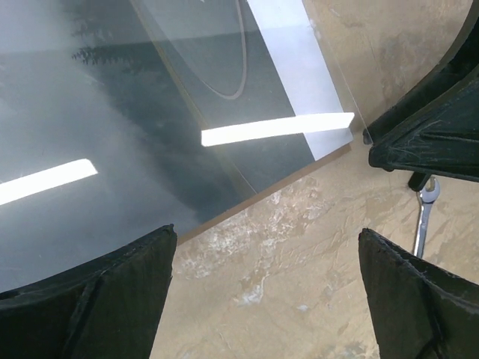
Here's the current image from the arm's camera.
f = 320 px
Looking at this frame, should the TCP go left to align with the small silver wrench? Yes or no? no
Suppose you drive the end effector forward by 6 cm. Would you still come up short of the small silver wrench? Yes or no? yes
